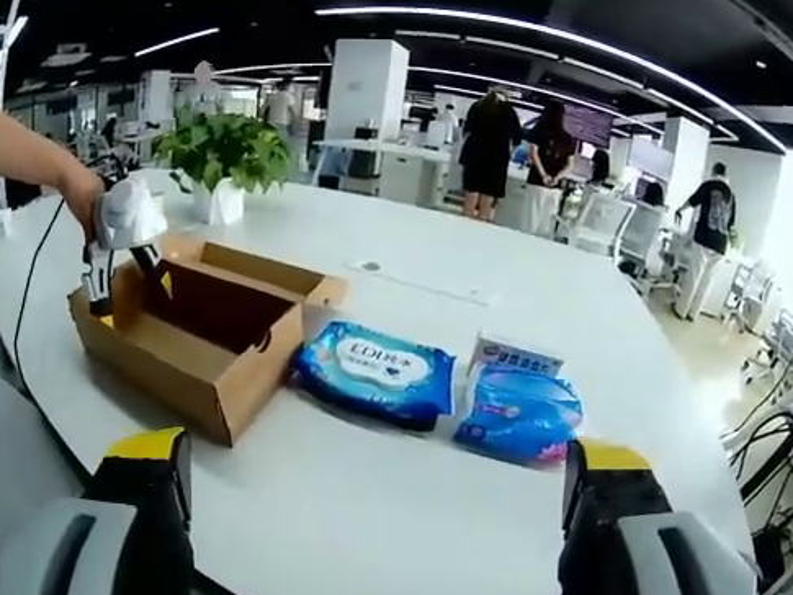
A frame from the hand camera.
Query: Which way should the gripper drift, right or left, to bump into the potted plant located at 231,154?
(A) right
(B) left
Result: B
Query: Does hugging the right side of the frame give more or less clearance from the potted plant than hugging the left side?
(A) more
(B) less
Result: A
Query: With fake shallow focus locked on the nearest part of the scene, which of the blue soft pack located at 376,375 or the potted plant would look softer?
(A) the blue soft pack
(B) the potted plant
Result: B
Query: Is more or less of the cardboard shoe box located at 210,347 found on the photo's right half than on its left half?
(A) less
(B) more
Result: A
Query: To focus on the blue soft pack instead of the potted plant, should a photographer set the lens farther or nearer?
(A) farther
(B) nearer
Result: B
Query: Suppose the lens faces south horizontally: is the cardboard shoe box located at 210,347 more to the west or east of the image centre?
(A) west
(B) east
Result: B
